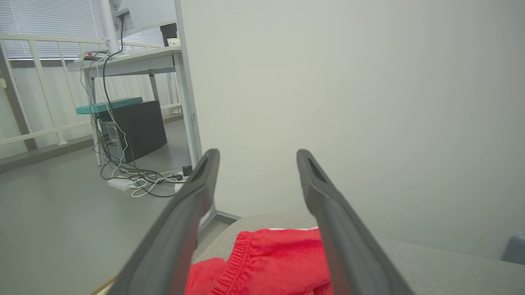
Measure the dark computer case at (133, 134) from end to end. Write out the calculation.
Real size ≈ 42.8 cm
Edge pixels: (127, 105), (139, 157)
Size in the image = √((139 - 127)² + (157 - 105)²) = 53 px
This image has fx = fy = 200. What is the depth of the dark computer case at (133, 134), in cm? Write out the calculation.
Distance = focal length · real size / size in the image = 200 · 42.8 / 53 = 161.5 cm
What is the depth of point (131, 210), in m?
1.055
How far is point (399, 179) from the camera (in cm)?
53.0
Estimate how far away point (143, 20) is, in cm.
99.4
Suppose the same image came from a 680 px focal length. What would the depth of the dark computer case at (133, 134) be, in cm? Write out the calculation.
Distance = focal length · real size / size in the image = 680 · 42.8 / 53 = 549.1 cm
